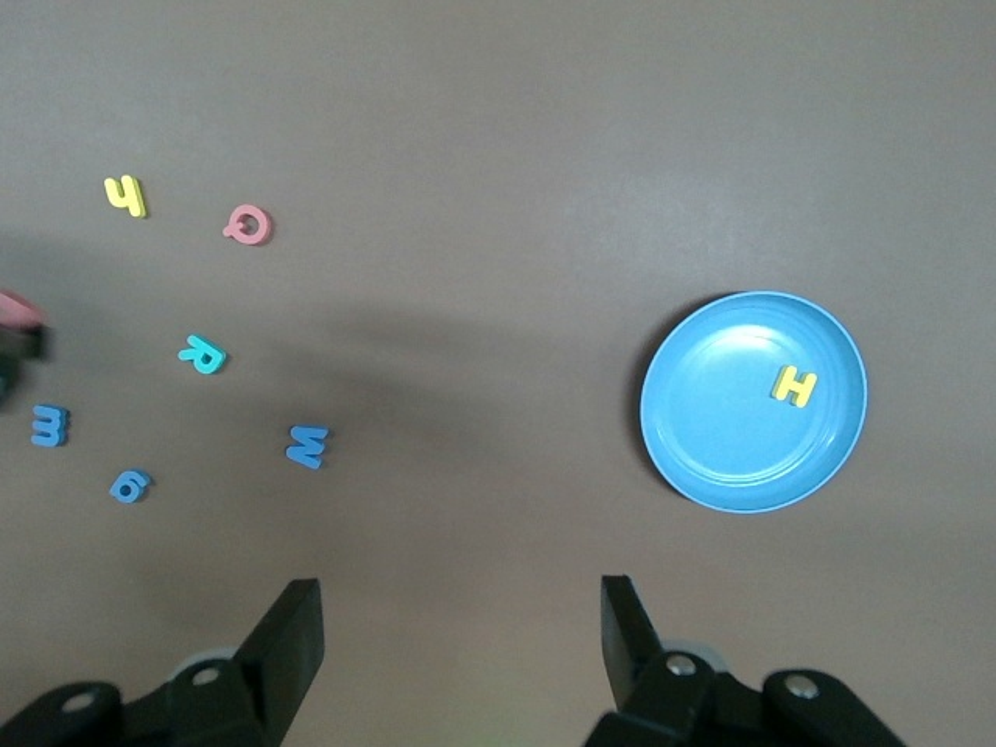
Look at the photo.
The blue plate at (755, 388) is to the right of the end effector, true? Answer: Yes
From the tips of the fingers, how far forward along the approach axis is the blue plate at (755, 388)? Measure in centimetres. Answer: The blue plate at (755, 388) lies ahead of the gripper tips, along the gripper axis, by 37.3 centimetres.
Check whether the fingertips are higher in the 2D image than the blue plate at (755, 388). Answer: No.
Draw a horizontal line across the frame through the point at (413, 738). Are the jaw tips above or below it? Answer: In the frame, the jaw tips are above the point at (413, 738).
